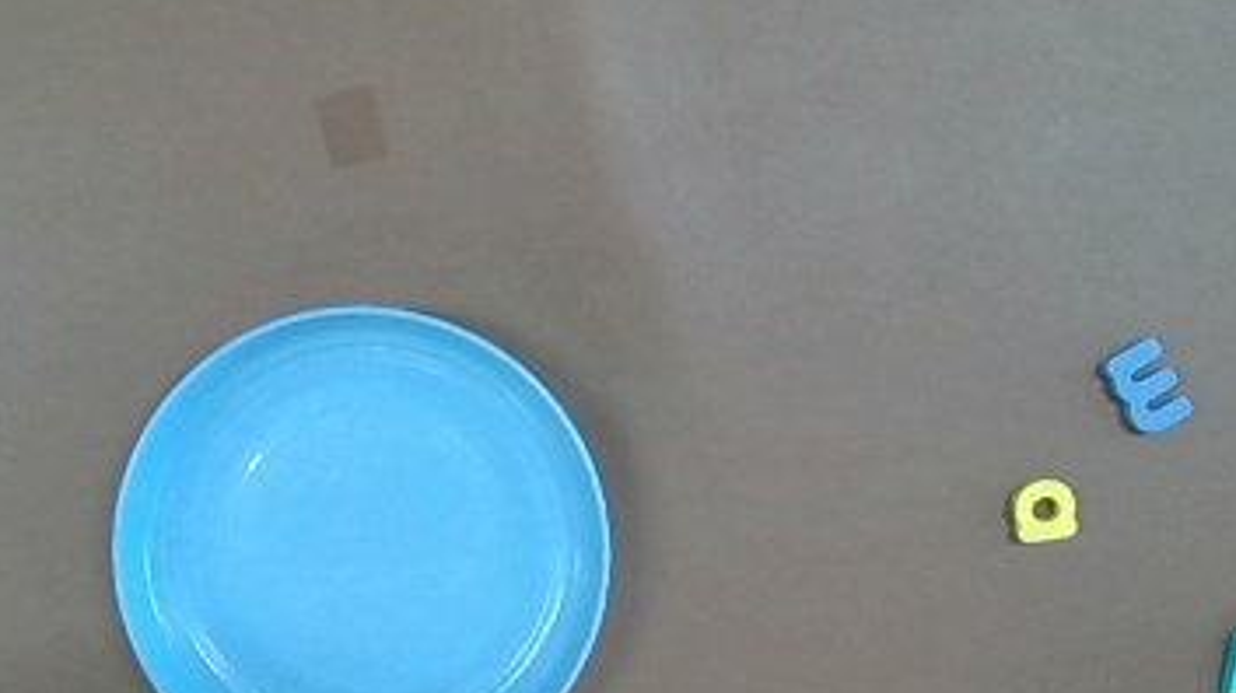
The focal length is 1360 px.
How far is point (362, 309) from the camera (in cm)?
53.3
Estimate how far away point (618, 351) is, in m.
0.557
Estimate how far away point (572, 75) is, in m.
0.549
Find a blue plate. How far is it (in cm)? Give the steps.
Pixel: (362, 551)
Opposite edges: (113, 554), (610, 554)
Size in pixels = 610 - 113 = 497 px
True size ≈ 19.8 cm
Depth = focal length × true size / size in pixels = 1360 × 19.8 / 497 = 54.2 cm
